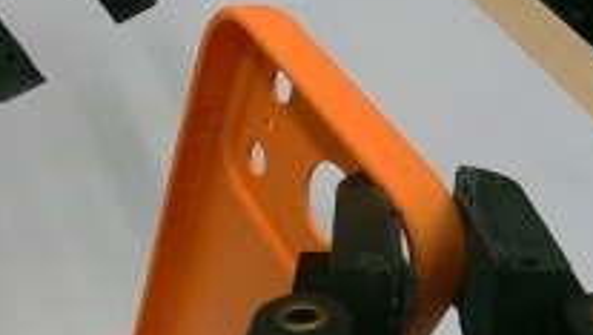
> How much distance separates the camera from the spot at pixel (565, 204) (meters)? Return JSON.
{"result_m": 0.379}
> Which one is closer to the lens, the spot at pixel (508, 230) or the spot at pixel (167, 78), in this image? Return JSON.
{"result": "spot at pixel (508, 230)"}
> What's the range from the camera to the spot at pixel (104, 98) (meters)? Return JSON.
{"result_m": 0.401}
